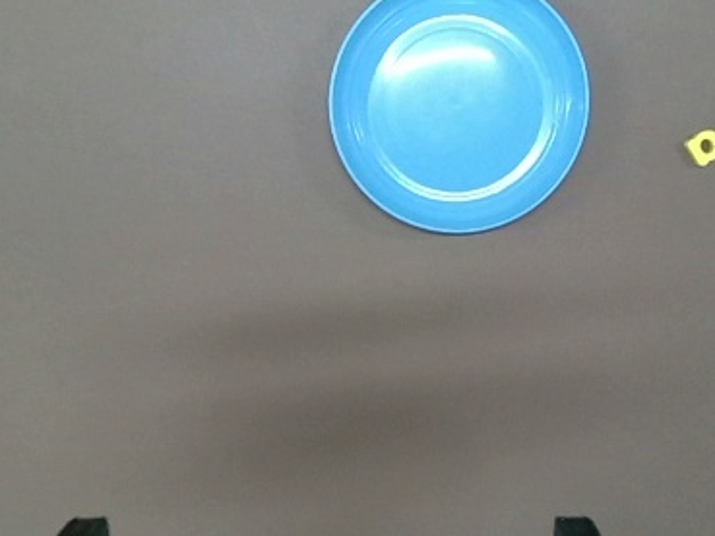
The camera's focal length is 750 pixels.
Prompt: Tell me if the blue plate would slide into a 79 mm opening without touching the sides. (yes/no)
Response: no

Prompt: What's the distance to the blue plate from the camera position? Answer in a sentence.
Response: The depth is 583 mm.

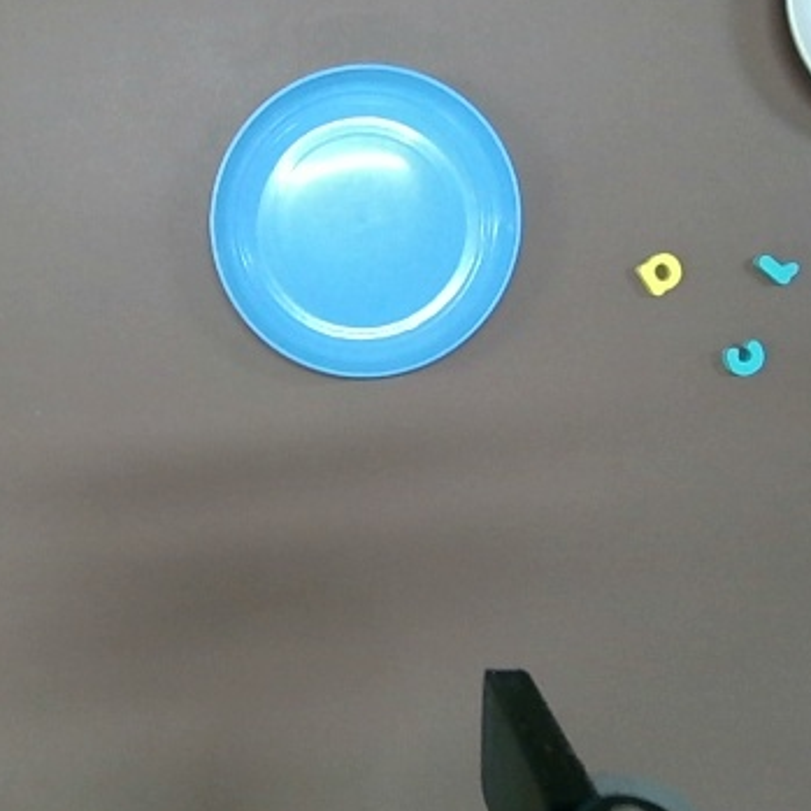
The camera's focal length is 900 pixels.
Prompt: What's the distance to the blue plate from the camera position? Answer in a sentence.
Response: The depth is 586 mm.

